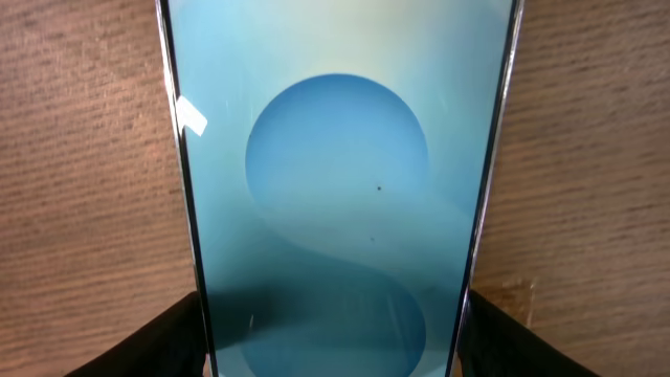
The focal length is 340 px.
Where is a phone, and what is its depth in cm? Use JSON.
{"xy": [336, 94], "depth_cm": 7.0}
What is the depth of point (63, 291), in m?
0.098
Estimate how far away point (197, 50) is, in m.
0.067
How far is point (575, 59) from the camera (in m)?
0.079
